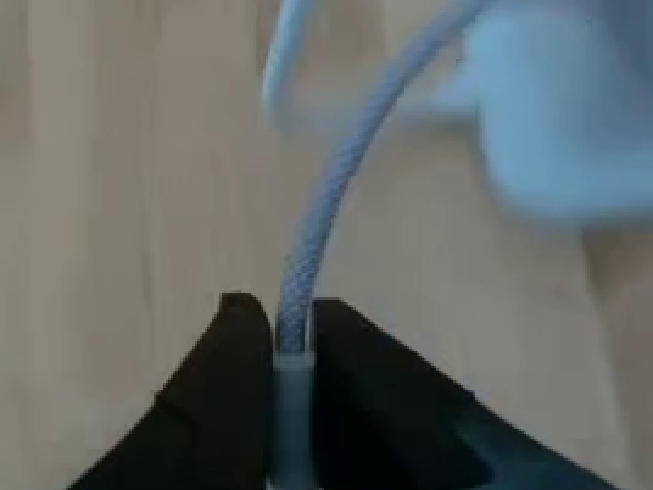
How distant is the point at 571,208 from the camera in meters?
0.23

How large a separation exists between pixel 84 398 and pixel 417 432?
199 mm

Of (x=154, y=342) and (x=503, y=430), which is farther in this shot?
(x=154, y=342)

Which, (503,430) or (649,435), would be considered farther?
(649,435)

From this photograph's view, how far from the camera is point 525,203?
238 millimetres

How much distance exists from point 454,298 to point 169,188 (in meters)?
0.10

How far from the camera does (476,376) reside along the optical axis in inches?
9.19

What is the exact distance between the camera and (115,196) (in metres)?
0.26

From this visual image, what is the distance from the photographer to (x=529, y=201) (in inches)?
9.22

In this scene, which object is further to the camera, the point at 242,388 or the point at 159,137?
the point at 159,137

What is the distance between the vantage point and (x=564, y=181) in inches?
8.99

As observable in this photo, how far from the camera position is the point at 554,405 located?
229 millimetres

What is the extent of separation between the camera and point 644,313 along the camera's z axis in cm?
23.2

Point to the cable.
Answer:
[330, 210]

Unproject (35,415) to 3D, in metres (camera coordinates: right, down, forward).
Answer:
(-0.094, 0.055, 0.248)

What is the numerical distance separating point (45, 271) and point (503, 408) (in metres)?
0.15

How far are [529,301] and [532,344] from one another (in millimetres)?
12

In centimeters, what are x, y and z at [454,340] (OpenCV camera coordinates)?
(3.6, 2.7, 23.7)
